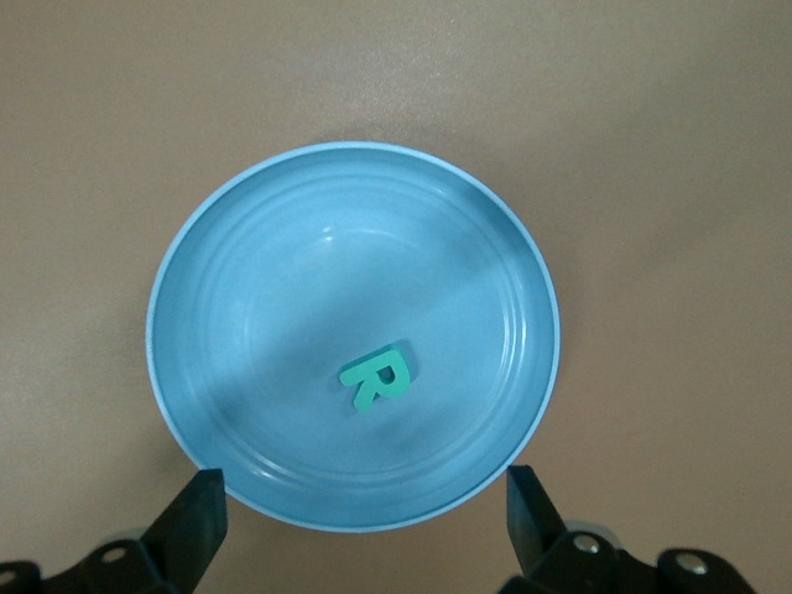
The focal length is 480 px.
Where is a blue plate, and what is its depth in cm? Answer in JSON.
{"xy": [339, 256], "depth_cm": 24.0}
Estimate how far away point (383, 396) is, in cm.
25.7
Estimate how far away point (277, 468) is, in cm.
25.6
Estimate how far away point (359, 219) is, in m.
0.235
